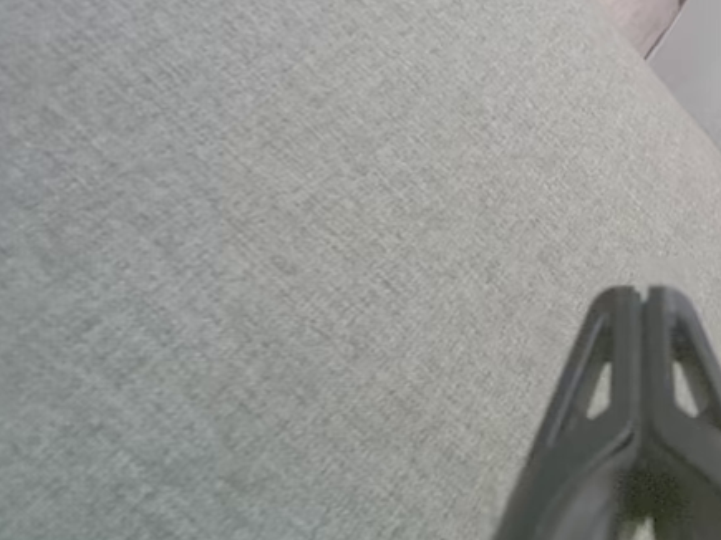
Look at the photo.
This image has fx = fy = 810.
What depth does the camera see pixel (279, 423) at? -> 16.4 centimeters
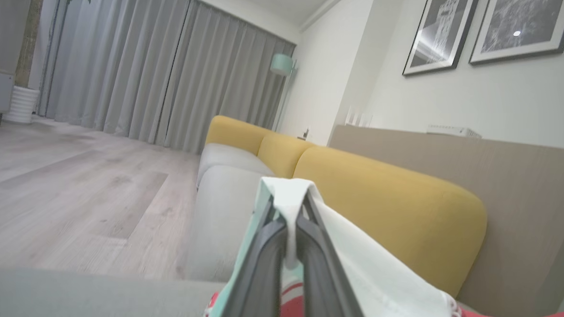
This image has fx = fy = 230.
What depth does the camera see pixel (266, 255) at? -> 6.6 centimeters
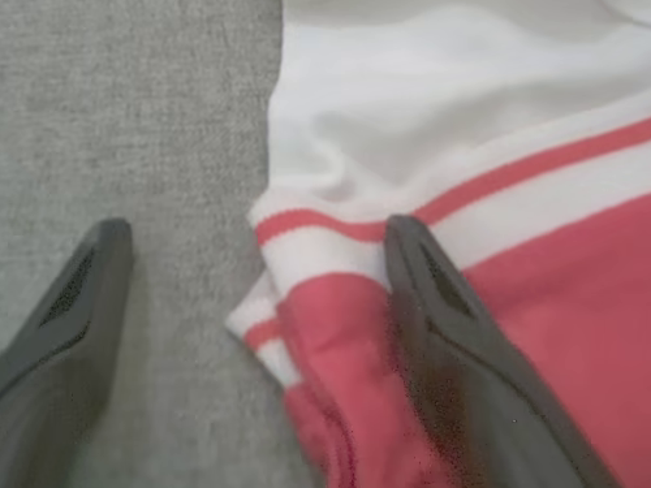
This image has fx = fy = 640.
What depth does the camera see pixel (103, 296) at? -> 8.3 centimeters
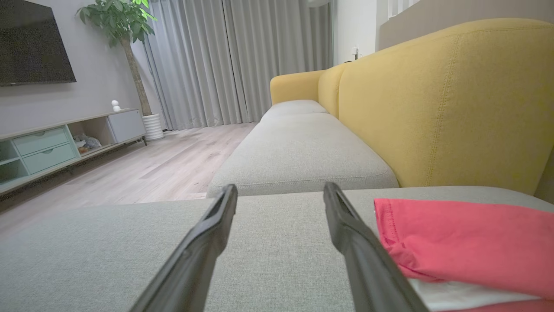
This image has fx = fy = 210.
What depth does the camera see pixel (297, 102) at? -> 241.1 centimeters
